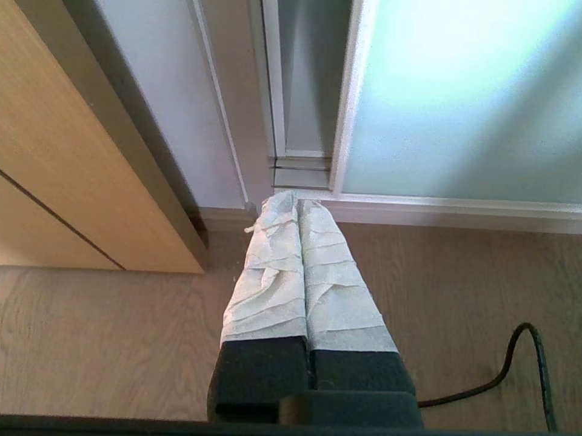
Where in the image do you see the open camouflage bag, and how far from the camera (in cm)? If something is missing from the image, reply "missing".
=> missing
Depth to the floor seen at (19, 339), please. (Unit: cm)
If something is missing from the image, reply "missing".
=> 65.8
